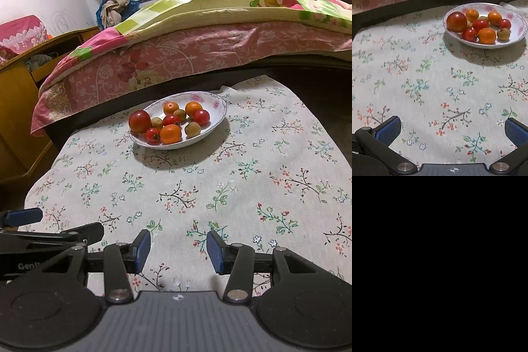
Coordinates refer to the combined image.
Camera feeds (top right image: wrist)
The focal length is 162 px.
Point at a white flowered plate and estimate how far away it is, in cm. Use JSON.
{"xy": [519, 30], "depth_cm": 31.9}
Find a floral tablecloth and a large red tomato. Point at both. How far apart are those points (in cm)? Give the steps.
Floral tablecloth: pixel (432, 76), depth: about 27.5 cm
Large red tomato: pixel (456, 22), depth: about 29.3 cm
Offset in the image plane: about 11.2 cm
Depth offset = 29.3 - 27.5 = 1.8 cm
Straight-line distance = sqrt(offset in the image plane^2 + depth offset^2) = sqrt(11.2^2 + 1.8^2) = 11.3 cm
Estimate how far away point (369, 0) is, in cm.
35.6
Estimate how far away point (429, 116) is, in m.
0.227
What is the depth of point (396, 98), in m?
0.246
